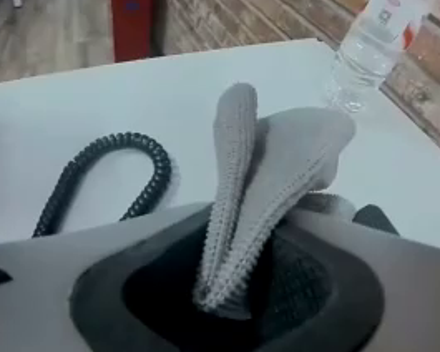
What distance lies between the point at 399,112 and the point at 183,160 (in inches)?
12.29

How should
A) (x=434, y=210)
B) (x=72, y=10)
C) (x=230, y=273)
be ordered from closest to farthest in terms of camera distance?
(x=230, y=273) < (x=434, y=210) < (x=72, y=10)

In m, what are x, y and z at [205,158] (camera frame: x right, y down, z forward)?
(-0.013, -0.015, 0.227)

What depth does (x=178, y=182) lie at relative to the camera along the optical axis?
211 millimetres

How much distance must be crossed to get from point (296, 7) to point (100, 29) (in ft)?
5.12

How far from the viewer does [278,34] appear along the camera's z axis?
18.29 inches

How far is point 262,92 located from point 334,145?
18.9cm

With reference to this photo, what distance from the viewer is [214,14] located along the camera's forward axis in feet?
2.15

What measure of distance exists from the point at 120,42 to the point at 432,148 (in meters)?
1.31

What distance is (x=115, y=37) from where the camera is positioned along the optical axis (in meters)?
1.06

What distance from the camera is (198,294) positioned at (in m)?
0.09

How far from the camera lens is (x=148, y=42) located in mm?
1144

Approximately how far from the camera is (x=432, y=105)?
27.1 cm

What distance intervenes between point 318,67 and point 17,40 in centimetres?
188.1

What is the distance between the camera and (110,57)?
4.319 feet

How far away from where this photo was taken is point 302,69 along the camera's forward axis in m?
0.32

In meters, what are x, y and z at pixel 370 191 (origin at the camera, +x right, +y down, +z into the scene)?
(0.150, 0.024, 0.239)

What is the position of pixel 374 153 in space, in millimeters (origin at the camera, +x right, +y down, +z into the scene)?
(176, -16, 265)

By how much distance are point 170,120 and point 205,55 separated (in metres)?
0.12

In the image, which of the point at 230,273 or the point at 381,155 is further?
the point at 381,155

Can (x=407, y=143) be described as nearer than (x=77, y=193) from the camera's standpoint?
No

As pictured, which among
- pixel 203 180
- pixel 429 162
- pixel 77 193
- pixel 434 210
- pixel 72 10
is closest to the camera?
pixel 77 193

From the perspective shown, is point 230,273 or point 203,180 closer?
point 230,273
